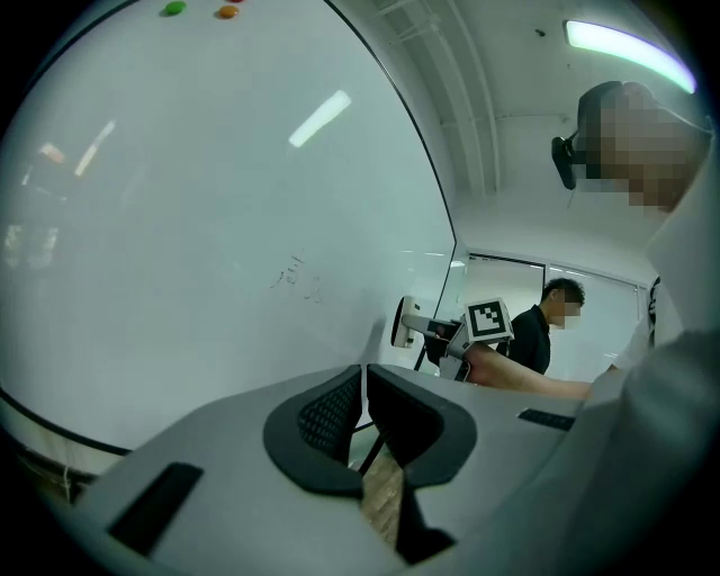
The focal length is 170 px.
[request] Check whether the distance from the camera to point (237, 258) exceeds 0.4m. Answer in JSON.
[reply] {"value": false}
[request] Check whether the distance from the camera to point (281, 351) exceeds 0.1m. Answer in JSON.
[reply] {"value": true}
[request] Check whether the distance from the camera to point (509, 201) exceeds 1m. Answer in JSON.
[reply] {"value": true}
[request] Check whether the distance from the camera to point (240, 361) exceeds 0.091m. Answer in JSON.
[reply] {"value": true}
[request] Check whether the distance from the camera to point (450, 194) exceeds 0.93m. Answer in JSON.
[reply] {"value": true}
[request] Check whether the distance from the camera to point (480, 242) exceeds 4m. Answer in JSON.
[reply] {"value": false}
